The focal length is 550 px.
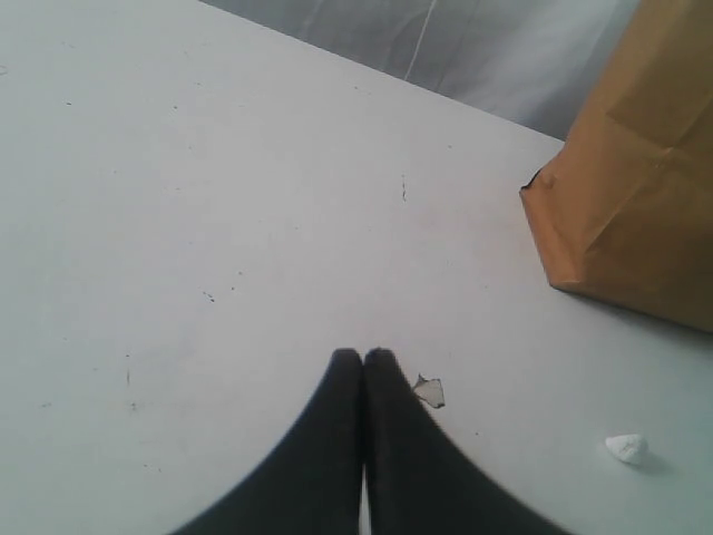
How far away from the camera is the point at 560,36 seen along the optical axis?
0.688 meters

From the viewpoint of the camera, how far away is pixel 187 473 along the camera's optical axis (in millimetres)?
236

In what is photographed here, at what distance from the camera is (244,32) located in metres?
0.614

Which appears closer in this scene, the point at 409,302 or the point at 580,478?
the point at 580,478

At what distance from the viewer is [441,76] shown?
74.2 centimetres

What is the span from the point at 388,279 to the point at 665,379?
0.223 meters

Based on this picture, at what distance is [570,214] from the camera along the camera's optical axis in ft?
1.456

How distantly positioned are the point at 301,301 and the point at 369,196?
14.5 centimetres

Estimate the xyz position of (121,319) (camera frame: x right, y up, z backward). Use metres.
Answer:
(-0.120, -0.039, -0.284)

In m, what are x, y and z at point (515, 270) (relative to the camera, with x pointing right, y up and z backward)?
(0.131, -0.023, -0.449)

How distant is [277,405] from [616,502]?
0.197 metres

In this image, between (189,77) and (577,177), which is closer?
(577,177)

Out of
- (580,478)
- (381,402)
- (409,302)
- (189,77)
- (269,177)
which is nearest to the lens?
(381,402)

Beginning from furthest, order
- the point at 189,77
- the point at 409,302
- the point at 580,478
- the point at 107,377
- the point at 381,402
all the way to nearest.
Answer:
1. the point at 189,77
2. the point at 409,302
3. the point at 580,478
4. the point at 107,377
5. the point at 381,402

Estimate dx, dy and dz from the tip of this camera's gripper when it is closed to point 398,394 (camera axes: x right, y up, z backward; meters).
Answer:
(0.006, 0.006, 0.025)

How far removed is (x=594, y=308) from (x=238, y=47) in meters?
0.430

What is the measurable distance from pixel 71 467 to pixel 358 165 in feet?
1.083

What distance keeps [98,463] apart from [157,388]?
42 millimetres

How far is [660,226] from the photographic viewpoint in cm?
38.8

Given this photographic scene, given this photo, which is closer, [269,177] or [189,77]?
[269,177]

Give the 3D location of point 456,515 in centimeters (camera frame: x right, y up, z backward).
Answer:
(1.1, -3.1, -6.2)

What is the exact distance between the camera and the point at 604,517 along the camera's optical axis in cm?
29.7

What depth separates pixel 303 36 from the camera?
714 mm

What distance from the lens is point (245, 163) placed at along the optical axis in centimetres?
43.0

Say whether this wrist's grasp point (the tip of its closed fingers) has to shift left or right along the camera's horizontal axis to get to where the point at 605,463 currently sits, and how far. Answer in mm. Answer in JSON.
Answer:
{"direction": "right", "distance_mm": 147}

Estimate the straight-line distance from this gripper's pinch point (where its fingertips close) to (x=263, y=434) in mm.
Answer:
161

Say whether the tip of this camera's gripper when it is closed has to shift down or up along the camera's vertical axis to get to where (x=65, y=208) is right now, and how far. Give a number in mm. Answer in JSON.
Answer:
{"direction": "up", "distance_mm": 52}
